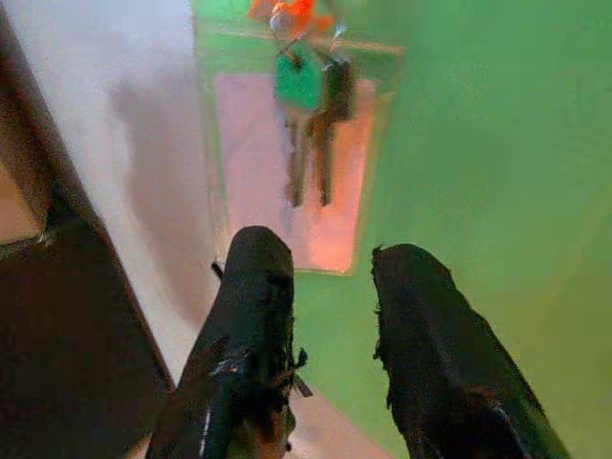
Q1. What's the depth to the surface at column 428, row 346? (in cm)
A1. 6.5 centimeters

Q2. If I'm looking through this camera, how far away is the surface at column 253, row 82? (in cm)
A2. 15.3 centimeters

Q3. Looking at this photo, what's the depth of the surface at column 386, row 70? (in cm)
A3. 11.2 centimeters

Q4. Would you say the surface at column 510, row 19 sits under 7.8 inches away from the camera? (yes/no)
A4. yes

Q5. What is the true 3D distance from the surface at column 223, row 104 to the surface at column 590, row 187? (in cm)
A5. 14.3 centimeters

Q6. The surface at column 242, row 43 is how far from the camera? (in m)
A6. 0.148 meters

